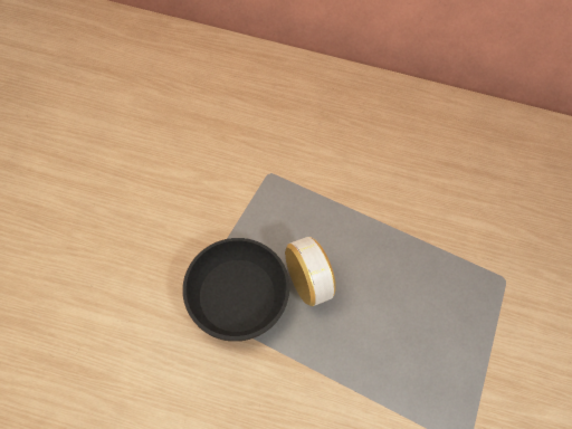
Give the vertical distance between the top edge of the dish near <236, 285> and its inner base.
3cm
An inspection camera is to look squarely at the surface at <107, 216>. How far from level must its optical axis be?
90 degrees
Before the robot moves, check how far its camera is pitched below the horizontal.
61 degrees
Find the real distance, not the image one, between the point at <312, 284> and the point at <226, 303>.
13cm
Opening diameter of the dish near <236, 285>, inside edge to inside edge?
13cm
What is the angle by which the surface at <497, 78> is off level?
90 degrees
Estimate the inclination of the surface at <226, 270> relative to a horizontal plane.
0 degrees
